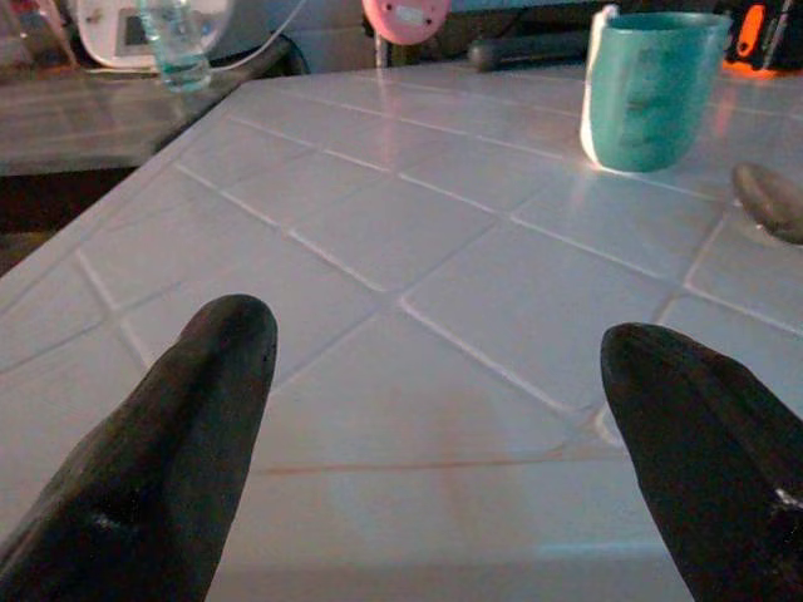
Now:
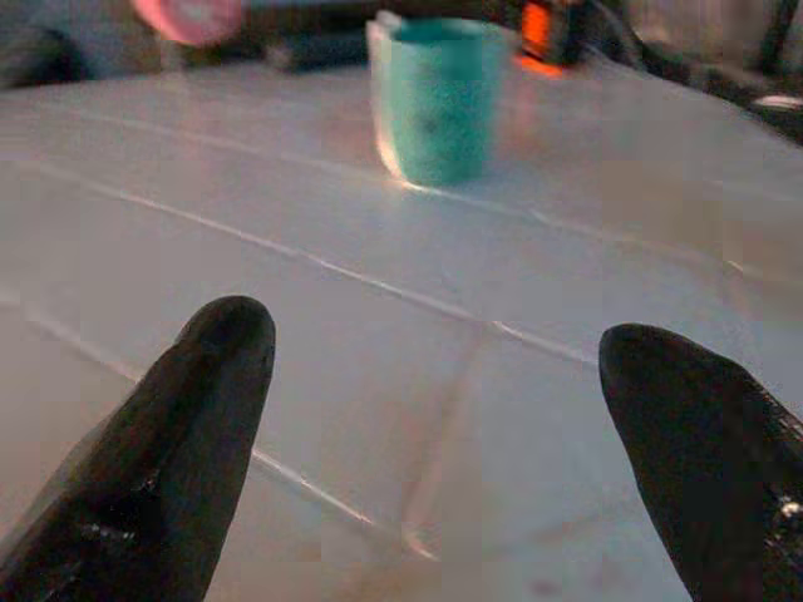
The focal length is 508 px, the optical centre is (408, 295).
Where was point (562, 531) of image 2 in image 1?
hidden
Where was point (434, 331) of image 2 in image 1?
[627, 286]
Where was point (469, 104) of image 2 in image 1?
[681, 91]
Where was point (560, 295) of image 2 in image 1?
[760, 272]
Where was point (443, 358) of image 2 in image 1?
[636, 307]
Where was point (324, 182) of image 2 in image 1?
[521, 161]
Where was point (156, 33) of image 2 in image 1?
[375, 34]
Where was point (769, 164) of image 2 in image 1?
out of view
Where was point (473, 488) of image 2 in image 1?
hidden
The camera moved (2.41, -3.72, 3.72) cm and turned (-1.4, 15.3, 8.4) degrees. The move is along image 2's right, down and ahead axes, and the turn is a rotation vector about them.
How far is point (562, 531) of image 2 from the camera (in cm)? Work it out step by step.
Same point in image 1: hidden, so can't triangulate
Depth ≈ 15.1 cm
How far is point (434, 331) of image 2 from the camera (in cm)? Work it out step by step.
Same point in image 1: (627, 286)
Lens distortion: small
With the camera's turn undone = (627, 286) rotated by (1.4, -15.3, -8.4) degrees = (476, 255)
Disparity in y = 255 − 331 = -76 px
Pixels from centre = 255 − 295 = -40 px
Depth = (focal length × move down − pixels from centre × move ahead) ÷ disparity = (508 × (-3.72) − (-40) × 3.72) ÷ (-76) = (-1889.76 − (-148.8)) ÷ (-76) = -1740.96 ÷ (-76) = 22.9 cm
